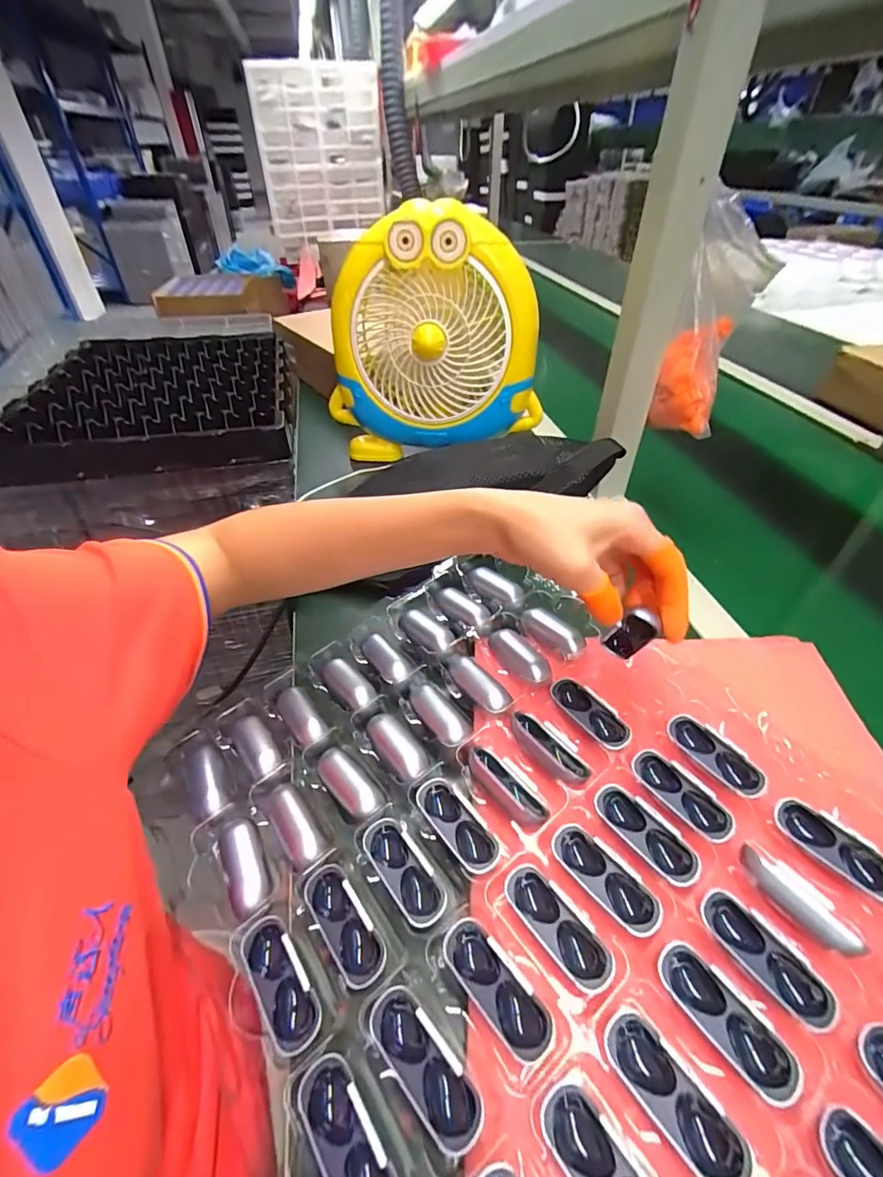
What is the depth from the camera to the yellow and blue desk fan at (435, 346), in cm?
57.9
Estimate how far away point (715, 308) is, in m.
0.414
